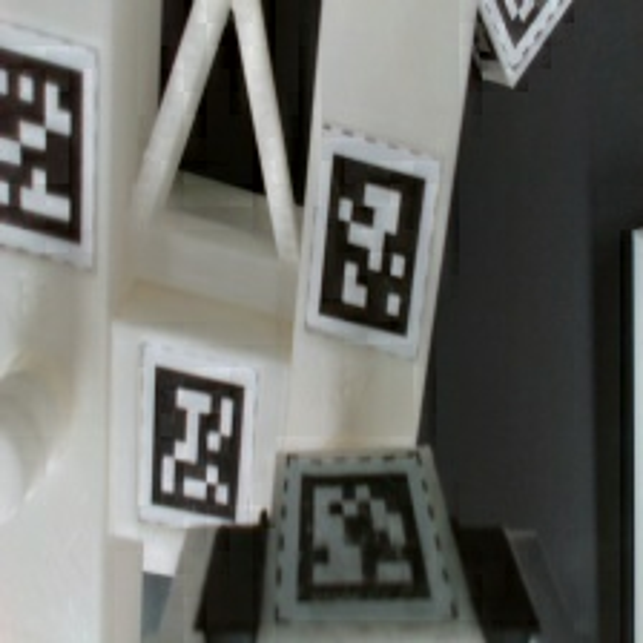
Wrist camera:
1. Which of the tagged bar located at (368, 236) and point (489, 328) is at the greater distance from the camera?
point (489, 328)
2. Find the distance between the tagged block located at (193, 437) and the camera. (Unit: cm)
roughly 9.9 cm
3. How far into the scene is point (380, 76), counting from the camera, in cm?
roughly 8.7 cm
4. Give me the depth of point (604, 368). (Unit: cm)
roughly 21.0 cm
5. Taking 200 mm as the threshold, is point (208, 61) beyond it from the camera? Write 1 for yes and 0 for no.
0
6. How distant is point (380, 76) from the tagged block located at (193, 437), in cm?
roughly 5.8 cm
